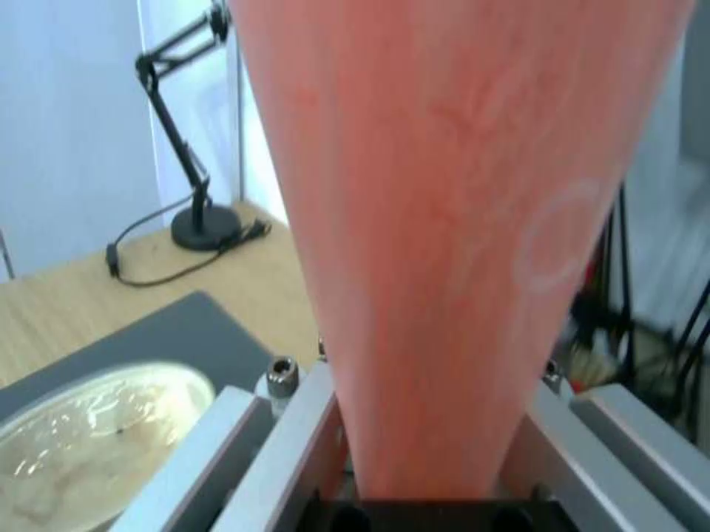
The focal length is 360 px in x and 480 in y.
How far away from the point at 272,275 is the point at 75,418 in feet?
1.087

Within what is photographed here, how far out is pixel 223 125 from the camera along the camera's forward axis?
0.880m

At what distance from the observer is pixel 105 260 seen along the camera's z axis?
2.006 ft

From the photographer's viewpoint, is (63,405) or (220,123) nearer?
(63,405)

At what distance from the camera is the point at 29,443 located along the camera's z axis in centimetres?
34.5

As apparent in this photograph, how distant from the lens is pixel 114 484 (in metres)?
0.329

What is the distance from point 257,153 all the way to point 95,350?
1.631 ft

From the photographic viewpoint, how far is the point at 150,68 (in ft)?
2.354

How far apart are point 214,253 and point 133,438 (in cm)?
33.6

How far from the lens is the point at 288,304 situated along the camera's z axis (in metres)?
0.603

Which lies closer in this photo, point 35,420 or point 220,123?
point 35,420

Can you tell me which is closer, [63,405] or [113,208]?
[63,405]

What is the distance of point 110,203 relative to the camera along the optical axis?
106.3 centimetres

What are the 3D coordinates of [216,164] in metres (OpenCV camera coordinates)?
(-0.352, -0.197, 0.925)

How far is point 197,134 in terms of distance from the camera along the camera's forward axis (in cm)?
93.8

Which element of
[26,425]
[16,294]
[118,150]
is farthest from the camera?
[118,150]

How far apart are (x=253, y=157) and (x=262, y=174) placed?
46 mm

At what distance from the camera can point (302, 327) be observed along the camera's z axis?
572mm

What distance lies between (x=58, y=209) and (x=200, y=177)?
0.509m

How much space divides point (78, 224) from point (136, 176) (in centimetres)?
18.6

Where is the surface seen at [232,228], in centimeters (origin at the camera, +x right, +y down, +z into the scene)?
(-24.1, -5.7, 71.9)

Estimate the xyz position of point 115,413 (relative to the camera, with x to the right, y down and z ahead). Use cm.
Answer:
(-25.8, 12.0, 38.7)

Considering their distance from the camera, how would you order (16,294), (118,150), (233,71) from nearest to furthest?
(16,294), (233,71), (118,150)
